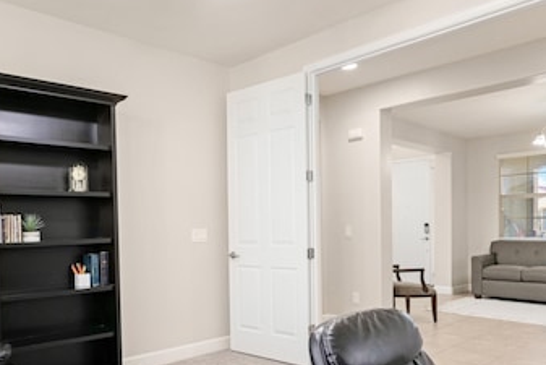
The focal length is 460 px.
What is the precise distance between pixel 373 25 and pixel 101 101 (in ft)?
6.69

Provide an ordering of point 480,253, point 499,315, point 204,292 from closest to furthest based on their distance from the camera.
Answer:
point 204,292
point 499,315
point 480,253

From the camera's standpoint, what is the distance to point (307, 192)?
3.77 m

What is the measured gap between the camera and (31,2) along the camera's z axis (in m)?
3.30

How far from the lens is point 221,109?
4.56 m

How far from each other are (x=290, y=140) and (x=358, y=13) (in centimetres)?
107

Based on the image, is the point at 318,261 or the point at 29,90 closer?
the point at 29,90

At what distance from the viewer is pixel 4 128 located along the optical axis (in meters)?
3.20

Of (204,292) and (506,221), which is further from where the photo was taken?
(506,221)

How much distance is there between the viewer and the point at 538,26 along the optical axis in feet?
12.4

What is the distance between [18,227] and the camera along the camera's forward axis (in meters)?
2.98

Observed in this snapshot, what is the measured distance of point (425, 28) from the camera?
10.3 ft

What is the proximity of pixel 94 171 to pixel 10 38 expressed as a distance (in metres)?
1.05

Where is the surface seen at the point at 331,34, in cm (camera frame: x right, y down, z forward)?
(46, -115, 379)

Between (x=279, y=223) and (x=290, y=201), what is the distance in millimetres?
217

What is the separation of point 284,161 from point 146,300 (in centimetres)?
165

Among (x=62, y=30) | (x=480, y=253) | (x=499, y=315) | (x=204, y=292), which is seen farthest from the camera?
(x=480, y=253)

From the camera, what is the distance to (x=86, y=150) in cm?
345

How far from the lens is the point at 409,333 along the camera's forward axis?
4.92ft

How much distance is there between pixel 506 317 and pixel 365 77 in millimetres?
3442

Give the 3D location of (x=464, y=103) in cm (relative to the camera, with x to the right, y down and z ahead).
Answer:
(244, -99, 604)

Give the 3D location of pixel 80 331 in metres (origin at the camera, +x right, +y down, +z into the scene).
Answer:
(-1.40, 1.09, 3.24)

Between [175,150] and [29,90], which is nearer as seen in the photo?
[29,90]
